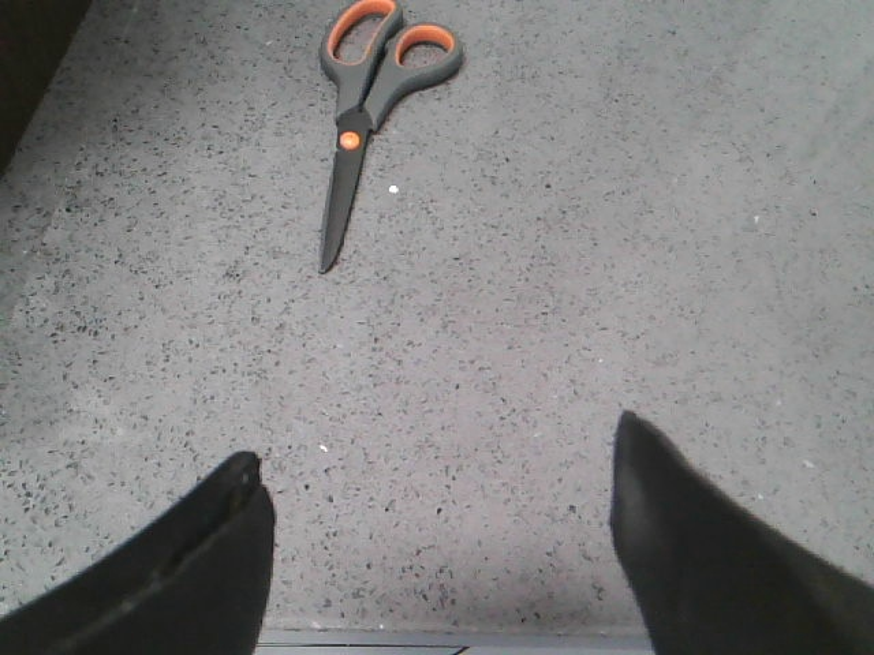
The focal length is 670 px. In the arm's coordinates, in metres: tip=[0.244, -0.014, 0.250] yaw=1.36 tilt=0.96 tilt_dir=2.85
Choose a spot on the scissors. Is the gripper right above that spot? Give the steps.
Scissors: at (372, 82)
Going straight down, the gripper lands at: (407, 635)
Offset right in the image: about -0.023 m
Offset up in the image: about 0.275 m
Image right, in the arm's axes = (cos(yaw), sin(yaw)) = (cos(1.36), sin(1.36)) = (0.209, 0.978)
Image up, in the arm's axes = (-sin(yaw), cos(yaw)) = (-0.978, 0.209)
Move = offset right * image right + offset up * image up = -0.023 * (0.209, 0.978) + 0.275 * (-0.978, 0.209) = (-0.274, 0.035) m
Goal = tip + move = (0.244, -0.014) + (-0.274, 0.035) = (-0.030, 0.021) m
Distance to move = sqrt((-0.274)^2 + 0.035^2) = 0.276 m
Lined up (within 0.02 m)? 0.276 >= 0.02, so no
